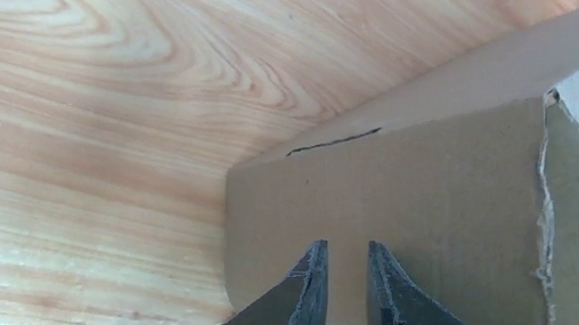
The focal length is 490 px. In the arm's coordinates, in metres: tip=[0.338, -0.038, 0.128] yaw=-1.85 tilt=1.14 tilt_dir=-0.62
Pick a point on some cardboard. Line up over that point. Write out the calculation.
Cardboard: at (552, 172)
Going straight down, the gripper lands at: (206, 253)
Offset right in the image ~ 0.015 m
Offset up in the image ~ 0.018 m
Image right, in the arm's axes = (cos(yaw), sin(yaw)) = (cos(-1.85), sin(-1.85)) = (-0.276, -0.961)
Image up, in the arm's axes = (-sin(yaw), cos(yaw)) = (0.961, -0.276)
Move = offset right * image right + offset up * image up = 0.015 * (-0.276, -0.961) + 0.018 * (0.961, -0.276) = (0.013, -0.019) m
New position = tip + move = (0.338, -0.038) + (0.013, -0.019) = (0.351, -0.057) m
Distance to move = sqrt(0.013**2 + (-0.019)**2) = 0.023 m
Lined up to begin with (within 0.02 m)? 0.023 >= 0.02, so no
